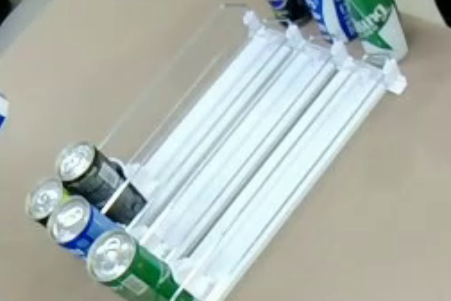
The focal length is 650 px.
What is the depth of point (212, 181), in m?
0.752
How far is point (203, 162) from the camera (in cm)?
77.6
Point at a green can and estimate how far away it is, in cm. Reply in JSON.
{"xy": [120, 264], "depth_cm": 57.5}
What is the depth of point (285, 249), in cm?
67.4
